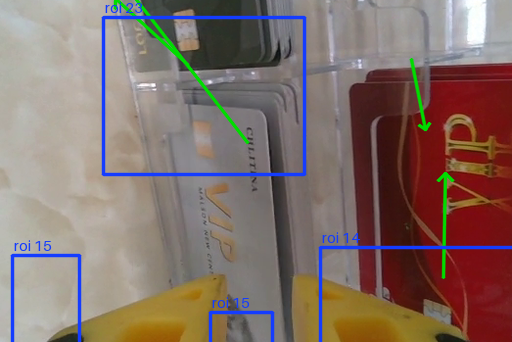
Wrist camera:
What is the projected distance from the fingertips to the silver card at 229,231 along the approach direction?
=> 28 millimeters
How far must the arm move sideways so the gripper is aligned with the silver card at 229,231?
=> 10 millimeters to the left
